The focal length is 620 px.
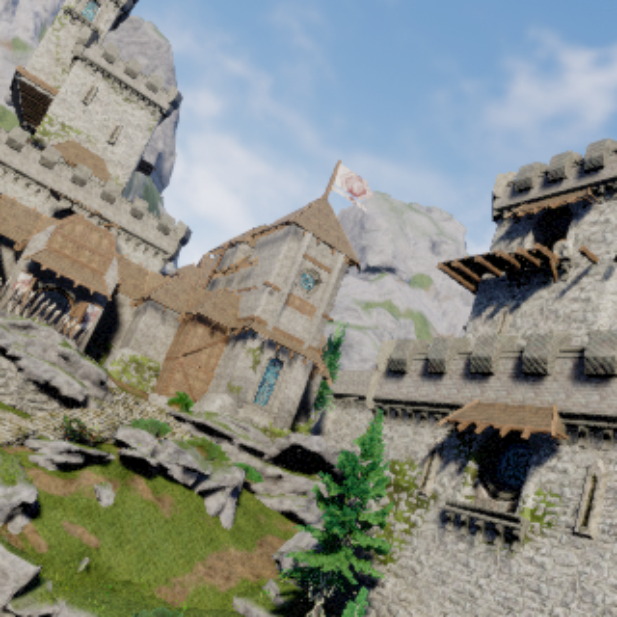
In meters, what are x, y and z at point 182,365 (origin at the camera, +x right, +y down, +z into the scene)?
(-9.13, 4.29, 45.48)

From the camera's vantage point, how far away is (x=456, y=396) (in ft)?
95.9

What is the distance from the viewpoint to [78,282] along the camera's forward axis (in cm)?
4432

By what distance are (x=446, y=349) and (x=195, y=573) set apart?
642 inches

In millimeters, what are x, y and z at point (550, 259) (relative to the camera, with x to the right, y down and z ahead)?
(13992, -2743, 35037)

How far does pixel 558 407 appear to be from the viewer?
79.6ft

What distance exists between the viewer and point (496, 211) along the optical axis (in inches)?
1658

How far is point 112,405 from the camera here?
3925cm

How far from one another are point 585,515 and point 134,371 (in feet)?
110

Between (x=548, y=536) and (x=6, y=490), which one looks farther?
(x=6, y=490)

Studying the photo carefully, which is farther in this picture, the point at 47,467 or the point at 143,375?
the point at 143,375

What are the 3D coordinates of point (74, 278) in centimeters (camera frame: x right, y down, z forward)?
(-1638, -198, 4424)

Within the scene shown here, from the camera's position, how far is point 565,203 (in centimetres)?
3674

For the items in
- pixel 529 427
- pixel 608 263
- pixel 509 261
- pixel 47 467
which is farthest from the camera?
pixel 509 261

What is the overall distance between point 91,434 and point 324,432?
3129cm

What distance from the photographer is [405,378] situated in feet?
108

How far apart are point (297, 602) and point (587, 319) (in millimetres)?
20565

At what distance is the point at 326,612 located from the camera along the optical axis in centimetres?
2799

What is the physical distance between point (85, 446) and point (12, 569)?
26.4 ft

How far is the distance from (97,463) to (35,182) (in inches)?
1419

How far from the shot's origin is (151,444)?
32490 millimetres

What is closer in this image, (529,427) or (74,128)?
(529,427)

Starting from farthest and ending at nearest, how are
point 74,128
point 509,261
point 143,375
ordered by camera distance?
point 74,128
point 143,375
point 509,261
